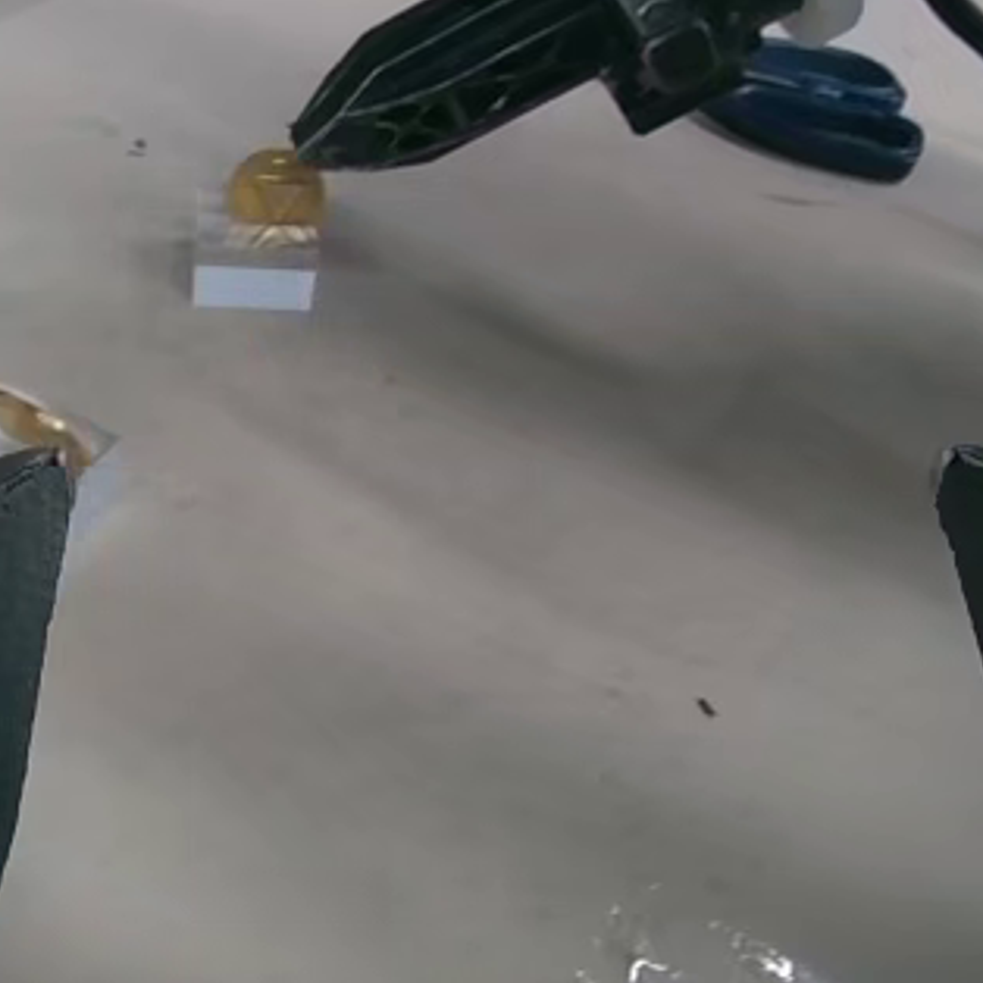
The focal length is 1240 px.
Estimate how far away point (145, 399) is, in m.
0.258
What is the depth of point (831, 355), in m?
0.311
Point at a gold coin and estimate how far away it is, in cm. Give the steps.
Position in the image: (277, 195)
Edges: (230, 187), (324, 192)
Size in pixels = √((324 − 230)² + (192 − 187)²) = 94 px
Physical size ≈ 2.2 cm
Distance = focal length × physical size ÷ size in pixels = 1240 × 2.2 ÷ 94 = 29.0 cm
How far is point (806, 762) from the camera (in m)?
0.219
